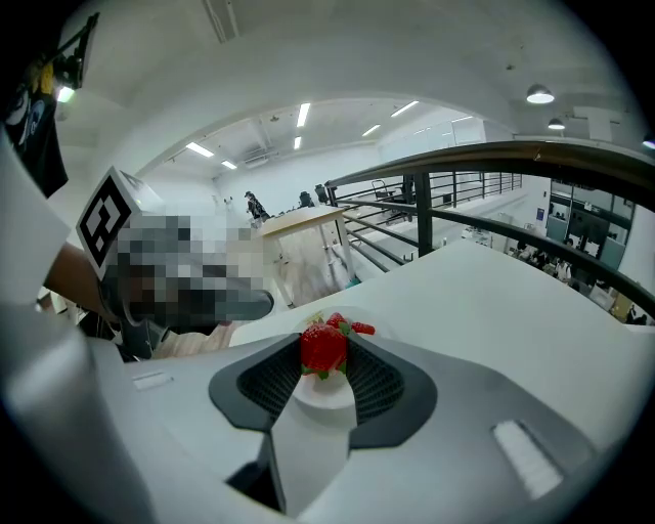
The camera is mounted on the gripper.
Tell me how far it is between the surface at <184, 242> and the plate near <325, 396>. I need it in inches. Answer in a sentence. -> Going straight from the surface at <184, 242> to the plate near <325, 396> covers 9.5 inches.
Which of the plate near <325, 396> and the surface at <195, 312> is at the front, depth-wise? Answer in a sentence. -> Between the surface at <195, 312> and the plate near <325, 396>, the nearer to the camera turns out to be the surface at <195, 312>.
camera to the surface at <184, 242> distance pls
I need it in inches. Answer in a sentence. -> The range from the camera to the surface at <184, 242> is 5.2 inches.
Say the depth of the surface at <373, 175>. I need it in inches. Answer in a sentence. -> Looking through the camera, the surface at <373, 175> is about 32.5 inches away.
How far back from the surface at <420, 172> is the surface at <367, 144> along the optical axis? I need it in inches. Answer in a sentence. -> From the viewpoint, the surface at <367, 144> is farther than the surface at <420, 172> by approximately 194.6 inches.
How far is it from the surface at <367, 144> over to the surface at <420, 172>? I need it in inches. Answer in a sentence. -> The distance from the surface at <367, 144> to the surface at <420, 172> is 268.3 inches.
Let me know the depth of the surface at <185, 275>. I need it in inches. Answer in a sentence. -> The surface at <185, 275> lies at roughly 3.6 inches from the camera.
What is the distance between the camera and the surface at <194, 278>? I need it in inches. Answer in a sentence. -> The distance between the lens and the surface at <194, 278> is 3.8 inches.
